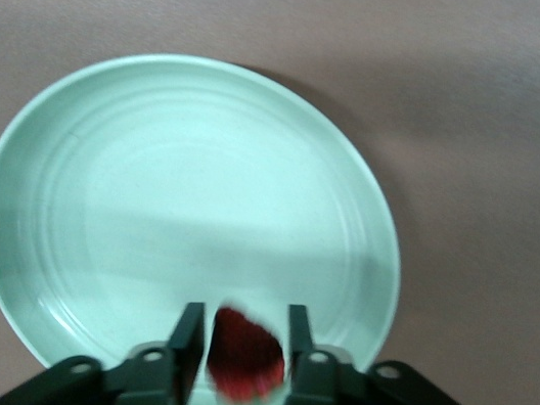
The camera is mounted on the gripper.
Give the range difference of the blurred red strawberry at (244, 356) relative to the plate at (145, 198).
-5.3cm.
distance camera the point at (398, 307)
20.9cm.
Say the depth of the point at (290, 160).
18.2cm.
